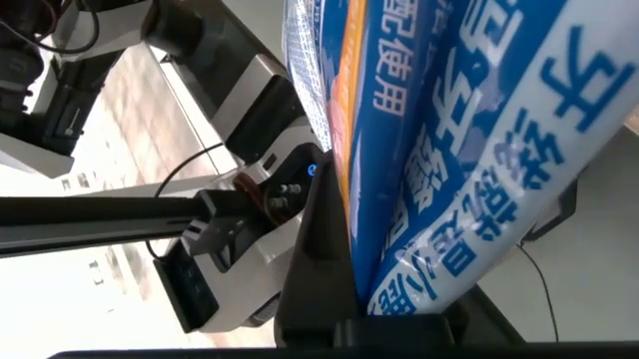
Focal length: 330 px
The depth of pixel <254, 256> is 45 cm.
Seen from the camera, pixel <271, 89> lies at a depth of 53 cm.
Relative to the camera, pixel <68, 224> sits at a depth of 27 cm.
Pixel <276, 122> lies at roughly 54 cm from the camera.
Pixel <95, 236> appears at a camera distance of 29 cm.
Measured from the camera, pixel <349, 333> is 6 cm away.
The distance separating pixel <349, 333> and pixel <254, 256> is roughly 41 cm.
